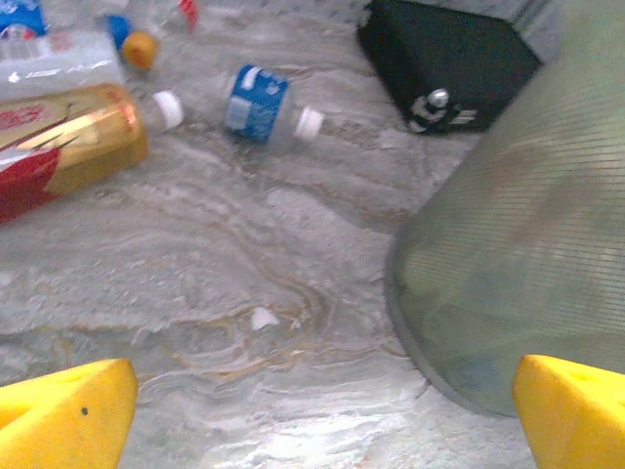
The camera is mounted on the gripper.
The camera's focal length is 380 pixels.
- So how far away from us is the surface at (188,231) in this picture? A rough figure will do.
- 319 millimetres
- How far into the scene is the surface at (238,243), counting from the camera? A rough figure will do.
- 330 millimetres
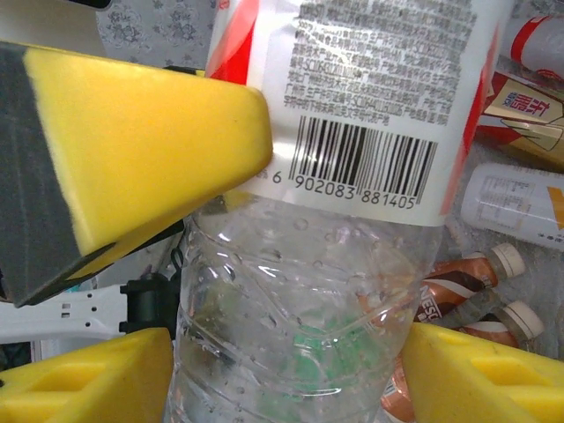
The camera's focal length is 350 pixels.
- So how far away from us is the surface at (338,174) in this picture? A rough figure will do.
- 67 millimetres
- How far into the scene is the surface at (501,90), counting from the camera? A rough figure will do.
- 333 millimetres
